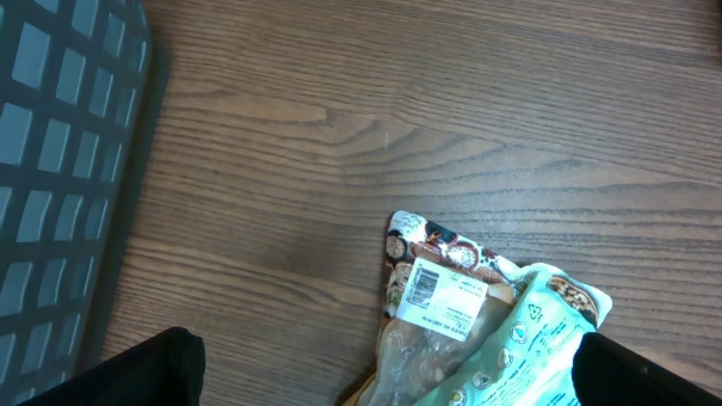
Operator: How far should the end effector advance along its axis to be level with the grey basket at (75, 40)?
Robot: Approx. 5.4 in.
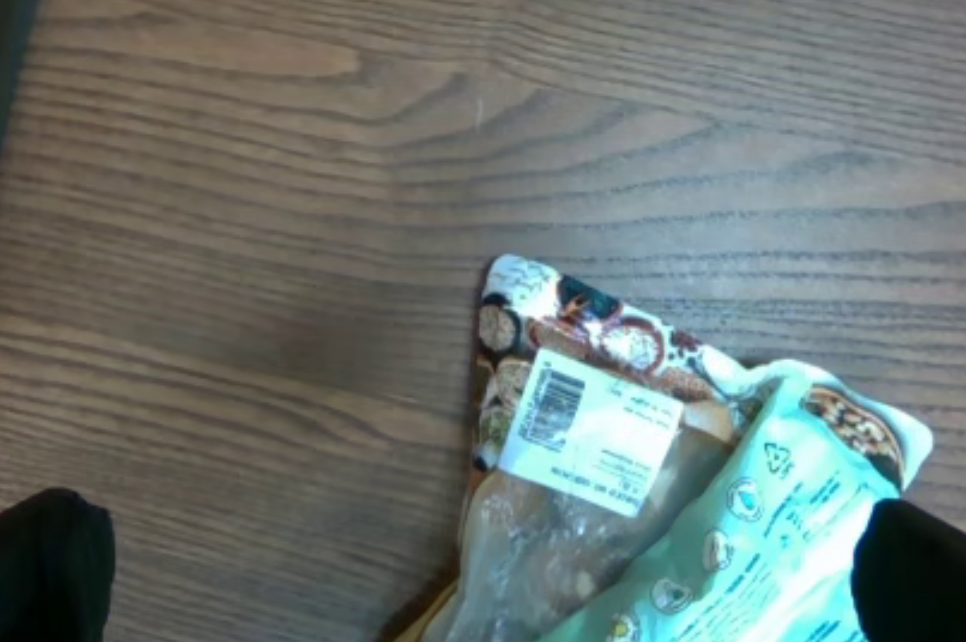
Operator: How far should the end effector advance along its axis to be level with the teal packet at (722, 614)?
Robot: Approx. 3.3 in.
